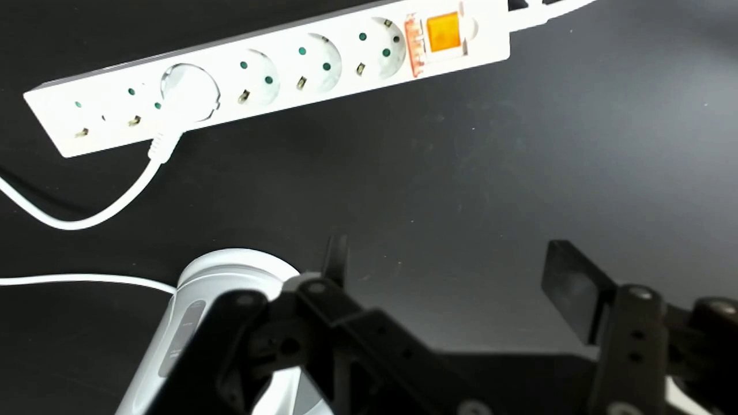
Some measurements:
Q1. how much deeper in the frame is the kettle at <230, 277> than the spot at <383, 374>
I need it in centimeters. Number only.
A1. 28.5

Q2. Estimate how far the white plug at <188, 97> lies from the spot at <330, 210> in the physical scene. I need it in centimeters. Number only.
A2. 15.1

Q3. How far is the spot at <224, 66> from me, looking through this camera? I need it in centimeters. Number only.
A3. 27.4

